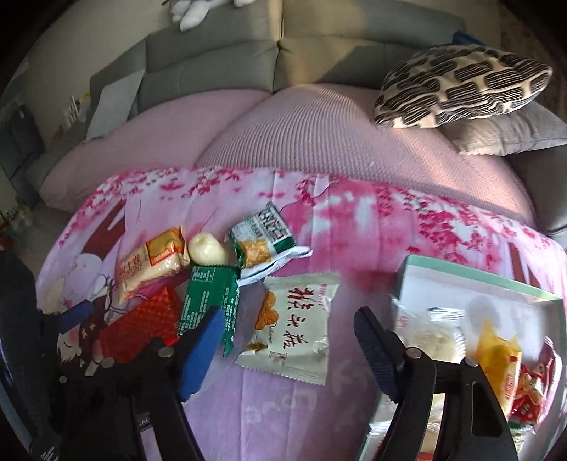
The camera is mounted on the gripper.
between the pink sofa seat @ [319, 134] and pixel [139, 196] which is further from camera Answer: the pink sofa seat @ [319, 134]
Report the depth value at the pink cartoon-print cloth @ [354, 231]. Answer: 21.6 centimetres
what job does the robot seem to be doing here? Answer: sorting or picking up packets
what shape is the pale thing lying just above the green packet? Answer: it's rounded, a bit like an egg or a small ball.
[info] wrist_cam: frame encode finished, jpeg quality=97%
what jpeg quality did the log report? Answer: the log reported a jpeg quality of 97%.
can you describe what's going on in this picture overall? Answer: several snack-like packets and a small pale round object are spread on a pink patterned cloth, with a white, green-edged tray holding more packets on the right. dark gripper parts reach in from the bottom of the view. behind it all is a sofa with a grey back, pinkish seats and some cushions.
